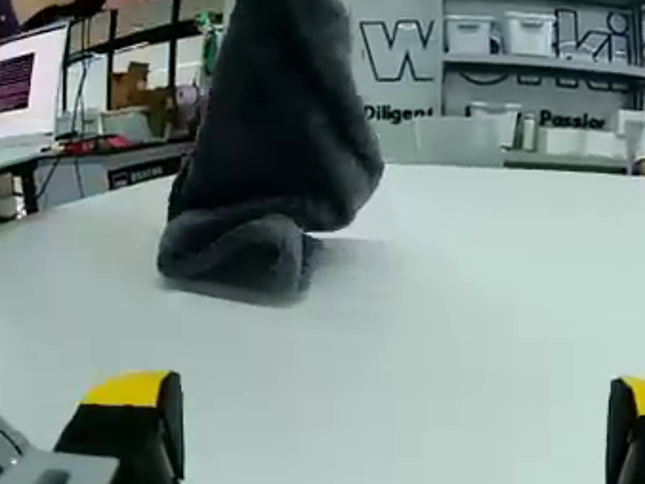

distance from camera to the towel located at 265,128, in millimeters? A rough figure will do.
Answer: 356 millimetres.
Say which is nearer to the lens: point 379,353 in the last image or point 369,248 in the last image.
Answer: Point 379,353 in the last image.
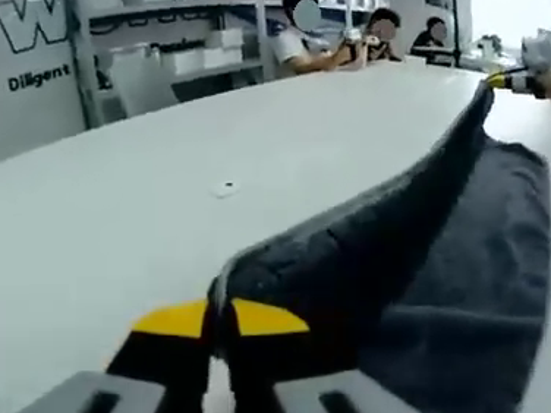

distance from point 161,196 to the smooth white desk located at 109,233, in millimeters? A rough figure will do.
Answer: 109 millimetres.
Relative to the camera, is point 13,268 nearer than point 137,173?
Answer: Yes.
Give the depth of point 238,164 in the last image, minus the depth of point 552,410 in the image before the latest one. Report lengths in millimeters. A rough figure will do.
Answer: 351 millimetres.
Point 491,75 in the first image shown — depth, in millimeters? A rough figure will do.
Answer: 2459 millimetres.
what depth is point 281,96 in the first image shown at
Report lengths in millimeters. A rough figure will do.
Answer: 340 millimetres.
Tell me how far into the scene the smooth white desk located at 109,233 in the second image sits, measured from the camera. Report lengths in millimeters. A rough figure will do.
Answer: 372 millimetres.
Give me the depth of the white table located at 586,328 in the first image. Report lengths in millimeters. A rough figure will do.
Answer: 263 millimetres.
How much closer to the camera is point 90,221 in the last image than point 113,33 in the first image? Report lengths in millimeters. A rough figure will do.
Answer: 3516 millimetres.
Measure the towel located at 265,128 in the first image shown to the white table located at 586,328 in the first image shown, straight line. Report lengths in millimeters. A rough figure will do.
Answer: 326 millimetres.
